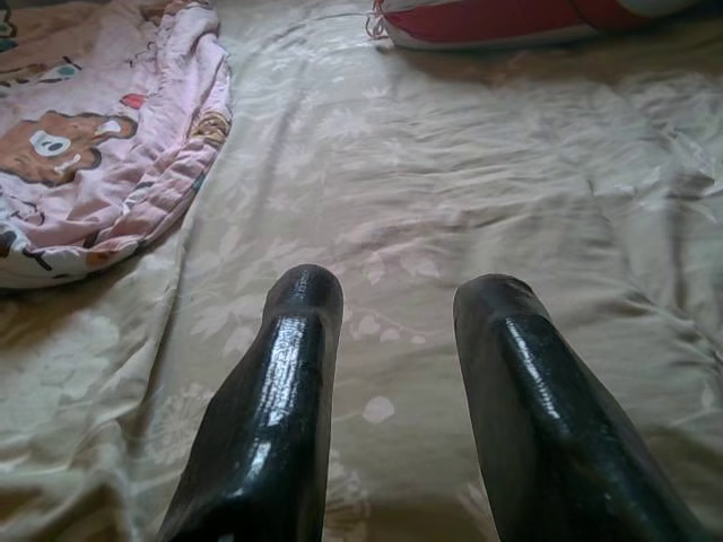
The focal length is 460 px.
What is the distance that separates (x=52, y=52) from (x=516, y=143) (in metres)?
0.935

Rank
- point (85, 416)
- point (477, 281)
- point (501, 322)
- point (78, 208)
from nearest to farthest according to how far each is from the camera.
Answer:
1. point (501, 322)
2. point (477, 281)
3. point (85, 416)
4. point (78, 208)

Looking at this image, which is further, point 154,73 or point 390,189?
point 154,73

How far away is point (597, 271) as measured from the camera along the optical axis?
0.386 m

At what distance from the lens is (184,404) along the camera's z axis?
13.31 inches

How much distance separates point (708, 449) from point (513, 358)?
305 millimetres

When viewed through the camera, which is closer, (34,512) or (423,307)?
(34,512)

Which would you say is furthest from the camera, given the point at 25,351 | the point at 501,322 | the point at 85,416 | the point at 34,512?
the point at 25,351

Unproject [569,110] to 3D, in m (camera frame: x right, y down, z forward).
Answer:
(0.269, -0.211, 0.586)

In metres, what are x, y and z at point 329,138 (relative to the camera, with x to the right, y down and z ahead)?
(-0.044, -0.179, 0.605)

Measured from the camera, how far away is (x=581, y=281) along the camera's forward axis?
0.380 meters

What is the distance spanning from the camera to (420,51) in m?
0.775

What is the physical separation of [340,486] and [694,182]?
17.38 inches

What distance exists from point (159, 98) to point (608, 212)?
2.104 ft

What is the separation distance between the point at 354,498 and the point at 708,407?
0.786ft

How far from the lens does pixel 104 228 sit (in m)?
0.468

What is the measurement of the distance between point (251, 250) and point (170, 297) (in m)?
0.089

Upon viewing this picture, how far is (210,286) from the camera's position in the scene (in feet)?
1.405

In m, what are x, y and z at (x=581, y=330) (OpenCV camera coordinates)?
(0.168, 0.044, 0.347)

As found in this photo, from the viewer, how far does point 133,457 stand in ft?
1.011

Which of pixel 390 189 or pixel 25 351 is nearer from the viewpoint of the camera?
pixel 25 351

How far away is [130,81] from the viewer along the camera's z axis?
784 millimetres

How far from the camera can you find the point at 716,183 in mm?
444
